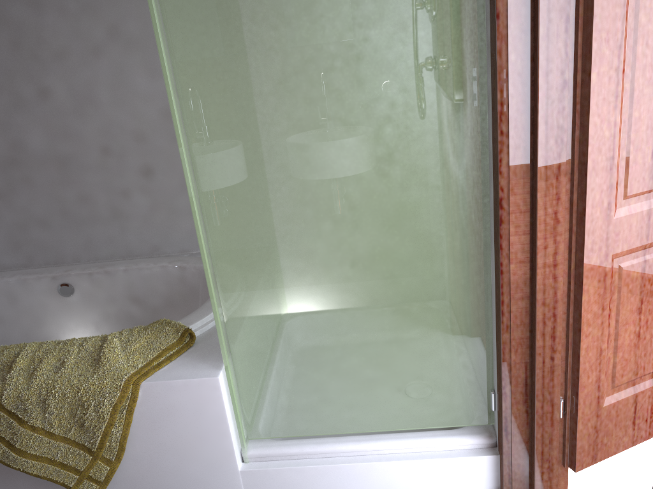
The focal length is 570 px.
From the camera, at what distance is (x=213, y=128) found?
1382 mm

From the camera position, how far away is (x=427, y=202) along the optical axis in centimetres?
142

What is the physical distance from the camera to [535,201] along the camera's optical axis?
4.21ft

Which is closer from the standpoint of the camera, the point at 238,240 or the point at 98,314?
the point at 238,240

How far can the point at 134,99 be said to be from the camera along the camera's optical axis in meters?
2.35

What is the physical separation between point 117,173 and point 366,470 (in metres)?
1.63

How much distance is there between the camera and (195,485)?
5.58ft

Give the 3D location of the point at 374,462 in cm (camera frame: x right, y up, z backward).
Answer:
(14, -63, -164)

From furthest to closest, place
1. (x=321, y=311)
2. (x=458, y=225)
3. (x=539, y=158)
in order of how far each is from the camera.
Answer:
(x=321, y=311), (x=458, y=225), (x=539, y=158)

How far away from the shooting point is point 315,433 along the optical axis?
66.3 inches

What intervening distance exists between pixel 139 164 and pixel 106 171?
154 millimetres

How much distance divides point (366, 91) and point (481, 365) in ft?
2.66

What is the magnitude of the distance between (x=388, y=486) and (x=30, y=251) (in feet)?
6.37

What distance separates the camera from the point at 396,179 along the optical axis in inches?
55.2

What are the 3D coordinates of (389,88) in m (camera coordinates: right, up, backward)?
(0.15, 0.37, -1.33)

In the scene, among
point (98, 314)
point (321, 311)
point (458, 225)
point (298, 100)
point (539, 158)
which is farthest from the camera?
point (98, 314)

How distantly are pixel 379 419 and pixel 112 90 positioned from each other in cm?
169

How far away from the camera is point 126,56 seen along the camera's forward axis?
7.51ft

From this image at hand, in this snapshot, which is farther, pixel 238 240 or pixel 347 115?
pixel 238 240

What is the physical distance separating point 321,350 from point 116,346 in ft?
2.02

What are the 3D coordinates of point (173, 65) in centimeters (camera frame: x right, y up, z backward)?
(-36, 42, -134)

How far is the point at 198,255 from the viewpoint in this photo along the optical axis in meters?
2.54

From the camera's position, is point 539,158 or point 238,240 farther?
point 238,240
